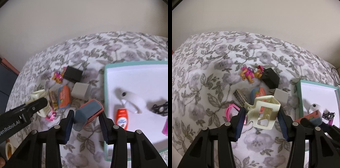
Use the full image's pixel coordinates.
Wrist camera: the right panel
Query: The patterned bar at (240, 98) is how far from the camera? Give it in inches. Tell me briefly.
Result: 7.9 inches.
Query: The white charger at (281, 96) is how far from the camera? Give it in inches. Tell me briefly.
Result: 8.0 inches.
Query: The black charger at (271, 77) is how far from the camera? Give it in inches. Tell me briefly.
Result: 8.2 inches.
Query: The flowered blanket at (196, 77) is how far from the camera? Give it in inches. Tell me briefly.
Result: 9.4 inches.
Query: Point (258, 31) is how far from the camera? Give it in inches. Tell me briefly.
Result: 15.5 inches.
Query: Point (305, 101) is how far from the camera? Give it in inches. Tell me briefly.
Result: 8.9 inches.
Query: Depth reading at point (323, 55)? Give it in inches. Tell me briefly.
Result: The camera is 14.6 inches from point (323, 55).
